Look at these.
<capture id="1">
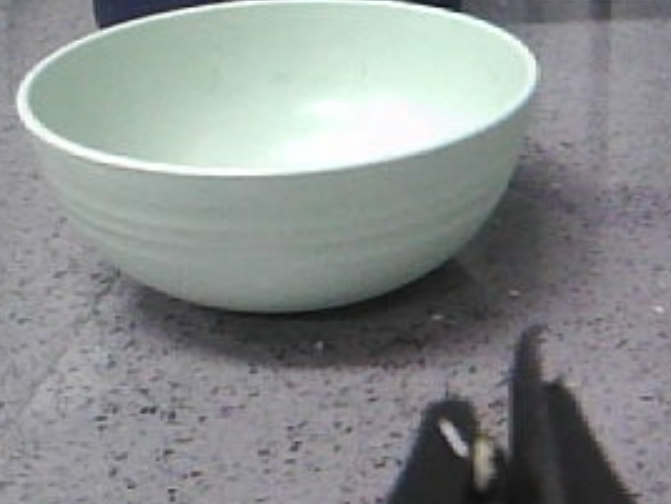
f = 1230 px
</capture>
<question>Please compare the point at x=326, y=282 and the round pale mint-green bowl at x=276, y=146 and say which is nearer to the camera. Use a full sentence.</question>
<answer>Between the round pale mint-green bowl at x=276, y=146 and the point at x=326, y=282, the nearer to the camera turns out to be the point at x=326, y=282.</answer>
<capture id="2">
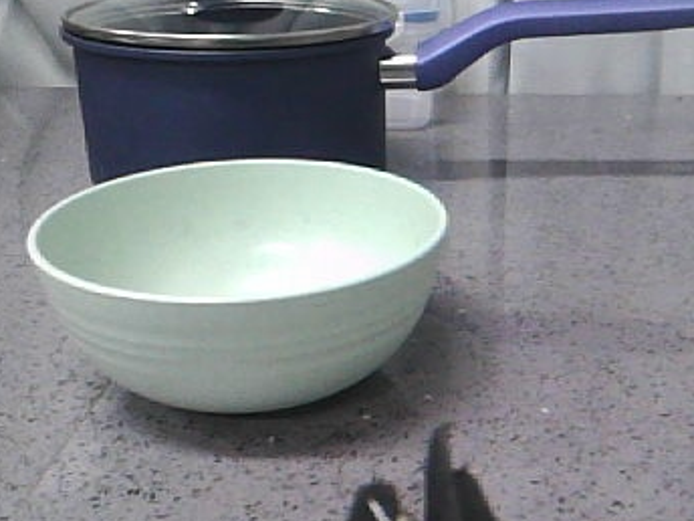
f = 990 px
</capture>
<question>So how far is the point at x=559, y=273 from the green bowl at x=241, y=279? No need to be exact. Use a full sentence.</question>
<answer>A string stretched from the point at x=559, y=273 to the green bowl at x=241, y=279 would measure 14 centimetres.</answer>
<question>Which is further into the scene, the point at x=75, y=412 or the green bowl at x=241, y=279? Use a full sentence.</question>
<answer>In this photo, of the point at x=75, y=412 and the green bowl at x=241, y=279, the more distant one is the green bowl at x=241, y=279.</answer>
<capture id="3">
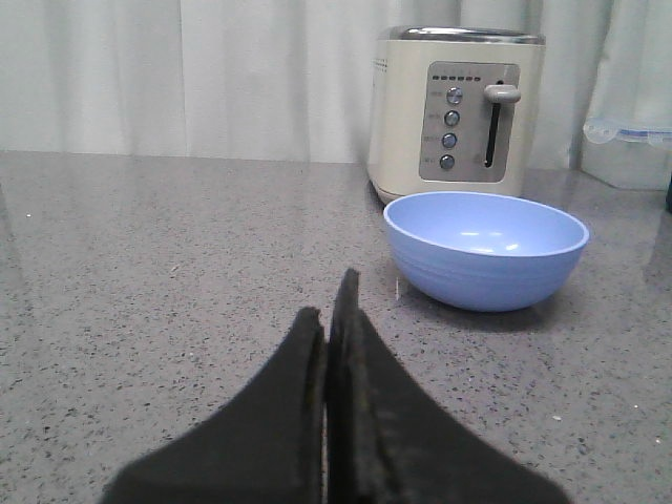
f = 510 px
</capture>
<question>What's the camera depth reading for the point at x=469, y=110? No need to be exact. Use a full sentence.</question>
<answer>The image puts the point at x=469, y=110 at a depth of 47 centimetres.</answer>
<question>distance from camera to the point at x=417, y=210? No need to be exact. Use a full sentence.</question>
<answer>The z-distance from the camera to the point at x=417, y=210 is 40 centimetres.</answer>
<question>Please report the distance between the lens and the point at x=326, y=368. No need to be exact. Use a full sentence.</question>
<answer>Seen from the camera, the point at x=326, y=368 lies at a depth of 11 centimetres.</answer>
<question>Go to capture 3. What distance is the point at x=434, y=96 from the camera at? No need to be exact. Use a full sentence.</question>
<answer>The image puts the point at x=434, y=96 at a depth of 47 centimetres.</answer>
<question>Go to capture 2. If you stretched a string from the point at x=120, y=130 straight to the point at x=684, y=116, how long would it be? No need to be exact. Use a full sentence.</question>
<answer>Taking depth into account, the point at x=120, y=130 and the point at x=684, y=116 are 40 centimetres apart.</answer>
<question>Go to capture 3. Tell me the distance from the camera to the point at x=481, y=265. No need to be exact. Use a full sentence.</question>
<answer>From where the picture was taken, the point at x=481, y=265 is about 30 centimetres away.</answer>
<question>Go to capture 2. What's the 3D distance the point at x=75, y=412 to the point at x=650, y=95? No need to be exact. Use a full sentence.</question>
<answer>As the crow flies, the point at x=75, y=412 to the point at x=650, y=95 is 54 centimetres.</answer>
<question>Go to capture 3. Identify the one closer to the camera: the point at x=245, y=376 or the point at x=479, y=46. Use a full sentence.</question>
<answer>Of the point at x=245, y=376 and the point at x=479, y=46, nearest the camera position is the point at x=245, y=376.</answer>
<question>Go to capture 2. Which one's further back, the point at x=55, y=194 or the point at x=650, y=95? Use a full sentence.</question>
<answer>For the point at x=55, y=194 versus the point at x=650, y=95, the deeper object is the point at x=650, y=95.</answer>
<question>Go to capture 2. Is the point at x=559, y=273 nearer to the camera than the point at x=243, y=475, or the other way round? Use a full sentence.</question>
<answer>For the point at x=243, y=475 versus the point at x=559, y=273, closer to the camera is the point at x=243, y=475.</answer>
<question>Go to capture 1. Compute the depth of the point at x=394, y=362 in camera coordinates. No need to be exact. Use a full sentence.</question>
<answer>The depth of the point at x=394, y=362 is 31 centimetres.</answer>
